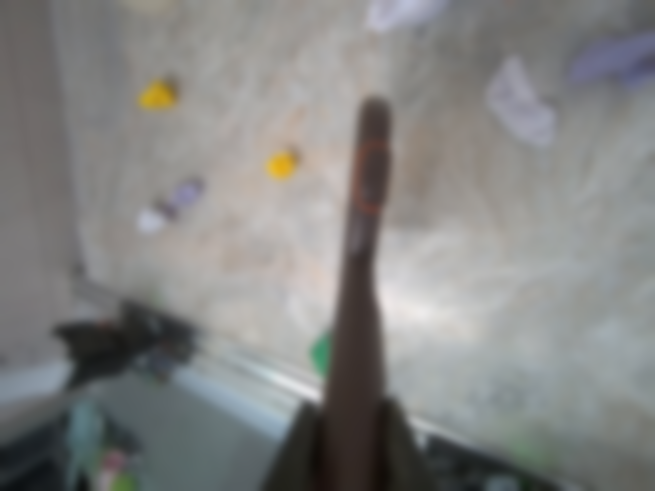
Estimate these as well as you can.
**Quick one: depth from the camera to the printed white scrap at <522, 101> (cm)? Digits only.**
24.9

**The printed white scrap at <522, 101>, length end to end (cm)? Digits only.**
7.3

